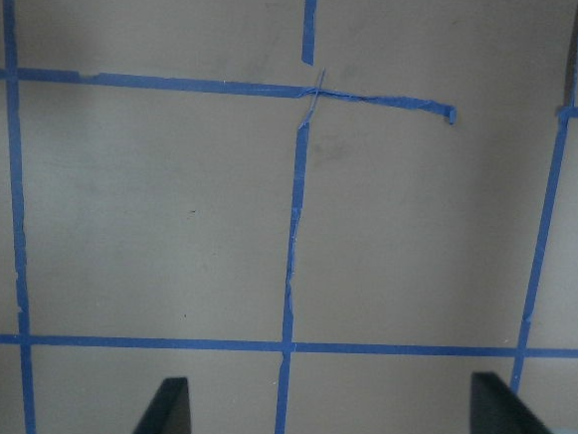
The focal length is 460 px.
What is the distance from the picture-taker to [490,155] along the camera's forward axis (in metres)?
0.417

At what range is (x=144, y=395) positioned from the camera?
44.7 cm

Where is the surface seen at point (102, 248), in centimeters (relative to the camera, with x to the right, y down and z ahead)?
(-16.7, 2.8, 41.4)

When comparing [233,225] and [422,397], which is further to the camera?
[422,397]

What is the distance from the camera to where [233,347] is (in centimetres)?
44.2

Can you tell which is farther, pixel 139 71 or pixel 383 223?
pixel 383 223

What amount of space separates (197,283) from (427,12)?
31.0 cm

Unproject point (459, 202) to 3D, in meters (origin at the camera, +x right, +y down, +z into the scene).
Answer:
(0.157, -0.013, 0.425)

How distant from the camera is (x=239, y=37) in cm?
38.3

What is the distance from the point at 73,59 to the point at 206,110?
11.4cm

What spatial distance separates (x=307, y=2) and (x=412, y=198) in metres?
0.191

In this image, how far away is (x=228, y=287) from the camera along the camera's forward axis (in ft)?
1.408

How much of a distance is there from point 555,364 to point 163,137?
444 millimetres

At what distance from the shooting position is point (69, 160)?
1.300 feet

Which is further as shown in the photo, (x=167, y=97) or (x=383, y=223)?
(x=383, y=223)

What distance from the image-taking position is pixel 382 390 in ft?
1.516

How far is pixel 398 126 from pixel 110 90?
0.811ft

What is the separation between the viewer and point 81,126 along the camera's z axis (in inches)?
15.39

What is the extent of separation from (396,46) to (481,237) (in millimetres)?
192

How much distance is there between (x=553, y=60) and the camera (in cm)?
40.2

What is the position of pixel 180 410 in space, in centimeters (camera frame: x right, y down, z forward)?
(-3.2, 5.6, 13.4)
